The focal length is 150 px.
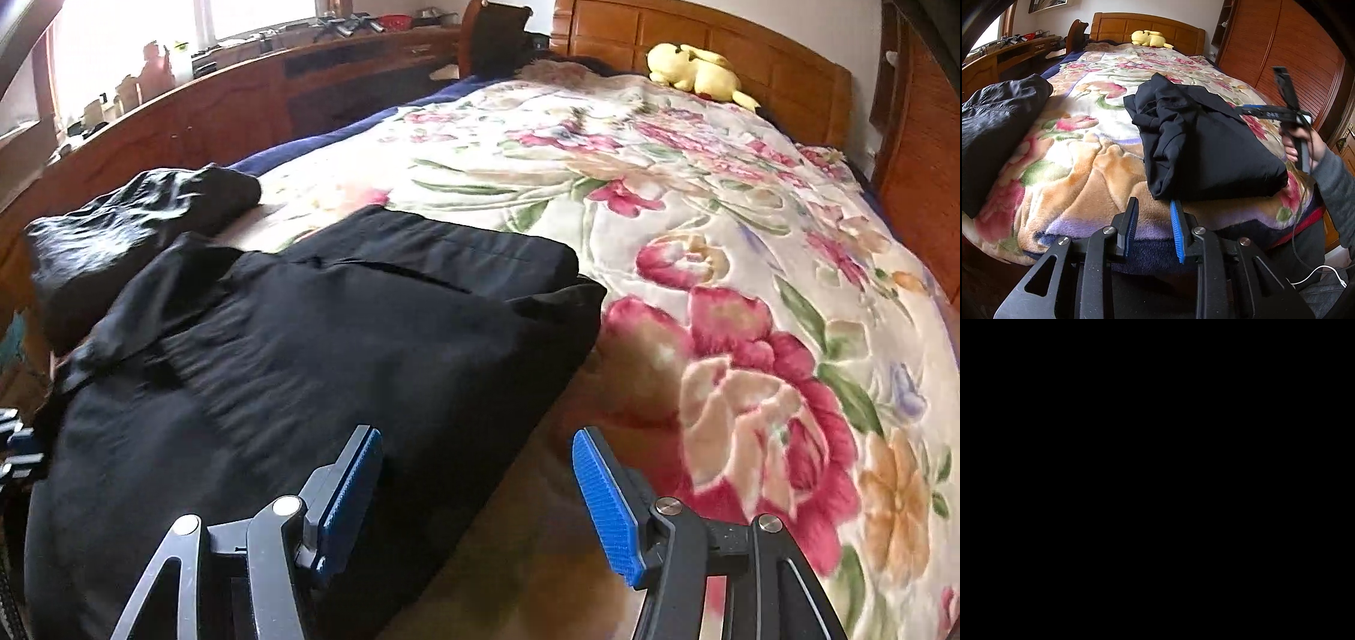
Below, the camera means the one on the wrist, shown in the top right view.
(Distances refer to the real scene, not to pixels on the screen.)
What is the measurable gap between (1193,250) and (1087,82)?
0.507 m

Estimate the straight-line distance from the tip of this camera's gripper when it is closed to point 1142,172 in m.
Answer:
0.044

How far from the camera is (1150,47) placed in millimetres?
1216

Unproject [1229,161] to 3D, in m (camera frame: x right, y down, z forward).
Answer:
(0.081, -0.004, 0.151)

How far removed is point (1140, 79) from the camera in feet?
1.566

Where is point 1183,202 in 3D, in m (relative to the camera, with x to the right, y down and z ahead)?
(0.029, 0.038, 0.150)

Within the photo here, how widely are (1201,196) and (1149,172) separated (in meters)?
0.059

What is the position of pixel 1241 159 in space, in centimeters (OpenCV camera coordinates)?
(9.7, -0.6, 15.1)

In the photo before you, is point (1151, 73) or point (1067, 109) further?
point (1151, 73)

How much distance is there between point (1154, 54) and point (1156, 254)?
1.453 metres

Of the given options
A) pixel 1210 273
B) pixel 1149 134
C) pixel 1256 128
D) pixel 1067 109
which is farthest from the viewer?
pixel 1256 128

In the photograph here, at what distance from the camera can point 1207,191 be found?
144 millimetres

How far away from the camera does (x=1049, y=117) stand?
9.51 inches

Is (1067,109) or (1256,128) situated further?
(1256,128)

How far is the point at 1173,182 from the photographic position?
134 mm

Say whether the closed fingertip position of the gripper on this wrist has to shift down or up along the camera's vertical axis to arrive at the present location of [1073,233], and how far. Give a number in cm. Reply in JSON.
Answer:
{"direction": "down", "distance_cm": 2.0}

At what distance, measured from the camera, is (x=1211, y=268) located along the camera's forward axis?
50mm

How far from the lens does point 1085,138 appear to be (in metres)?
0.202

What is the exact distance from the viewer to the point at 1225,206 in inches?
6.21

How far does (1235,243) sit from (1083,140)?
21.0cm

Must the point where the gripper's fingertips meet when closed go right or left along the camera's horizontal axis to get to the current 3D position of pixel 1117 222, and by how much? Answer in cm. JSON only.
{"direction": "left", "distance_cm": 2.3}

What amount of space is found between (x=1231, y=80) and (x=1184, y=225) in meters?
1.073

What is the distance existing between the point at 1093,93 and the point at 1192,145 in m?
0.315

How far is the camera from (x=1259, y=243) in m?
0.133

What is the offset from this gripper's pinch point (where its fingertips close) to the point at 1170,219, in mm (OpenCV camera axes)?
(14, 15, 0)

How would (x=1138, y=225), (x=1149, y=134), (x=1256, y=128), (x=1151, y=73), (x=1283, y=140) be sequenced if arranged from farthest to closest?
(x=1151, y=73) → (x=1256, y=128) → (x=1283, y=140) → (x=1149, y=134) → (x=1138, y=225)

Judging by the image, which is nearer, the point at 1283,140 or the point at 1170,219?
the point at 1170,219
